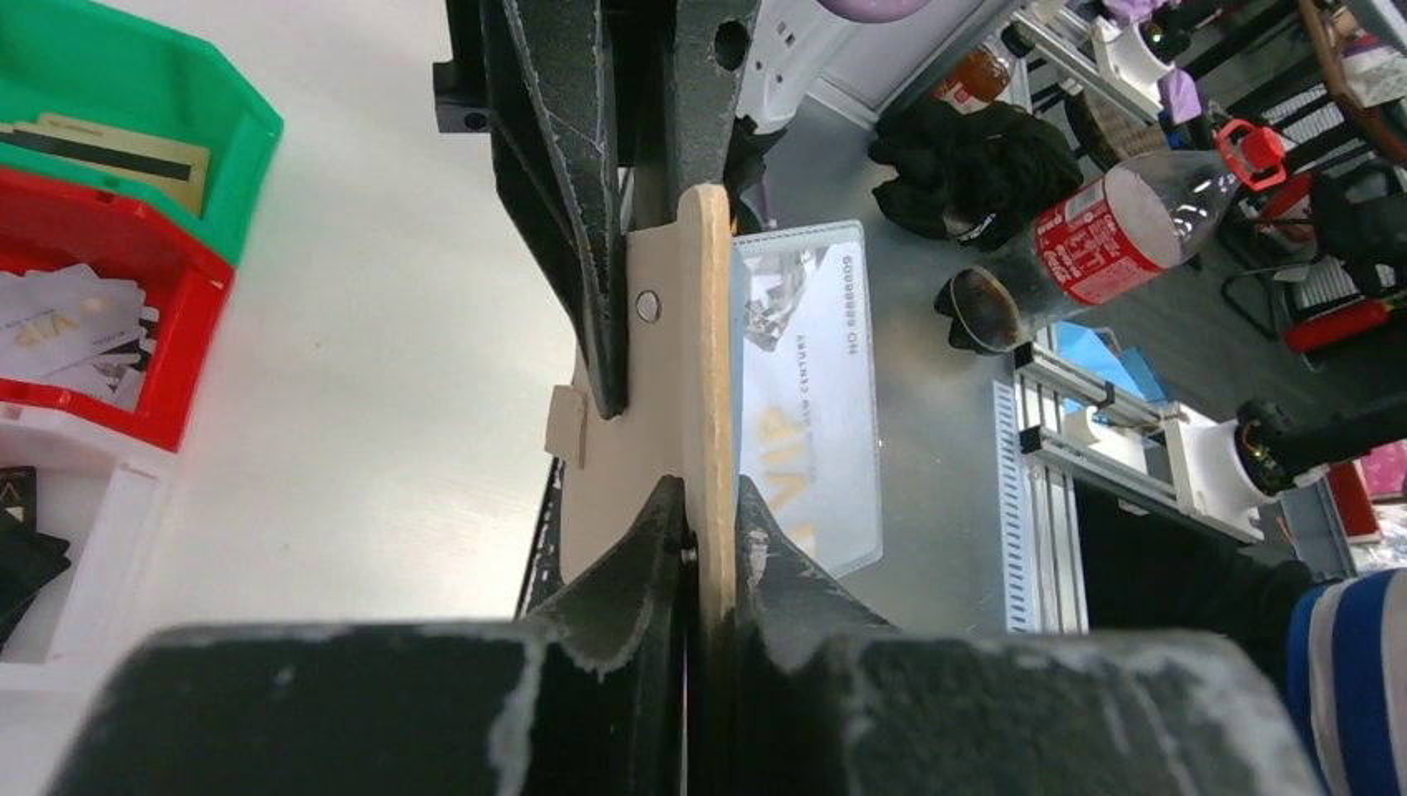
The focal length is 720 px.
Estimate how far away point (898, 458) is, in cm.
70.3
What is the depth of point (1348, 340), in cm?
356.5
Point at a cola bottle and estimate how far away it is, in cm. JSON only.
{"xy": [1135, 223], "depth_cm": 62.4}
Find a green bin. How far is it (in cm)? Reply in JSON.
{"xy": [100, 67], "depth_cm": 43.4}
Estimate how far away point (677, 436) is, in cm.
13.3
